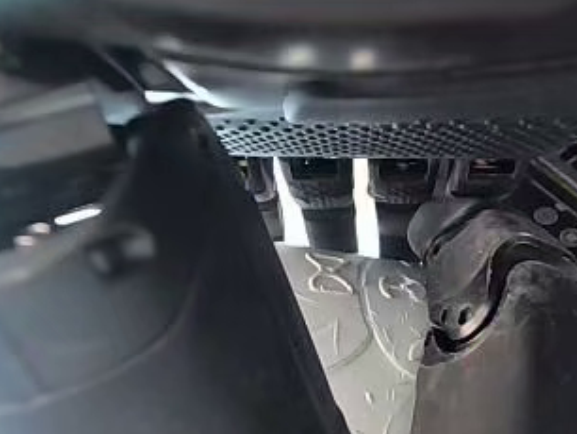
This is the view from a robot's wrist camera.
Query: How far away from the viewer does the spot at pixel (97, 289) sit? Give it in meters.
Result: 0.051 m
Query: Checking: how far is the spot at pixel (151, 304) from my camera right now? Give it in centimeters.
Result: 5.3 cm
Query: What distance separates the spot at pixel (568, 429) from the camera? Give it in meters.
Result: 0.081 m
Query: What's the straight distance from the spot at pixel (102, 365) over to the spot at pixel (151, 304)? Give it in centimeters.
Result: 0.6 cm
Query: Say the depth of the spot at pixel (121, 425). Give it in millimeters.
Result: 54 mm
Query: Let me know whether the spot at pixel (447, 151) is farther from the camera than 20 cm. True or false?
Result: false
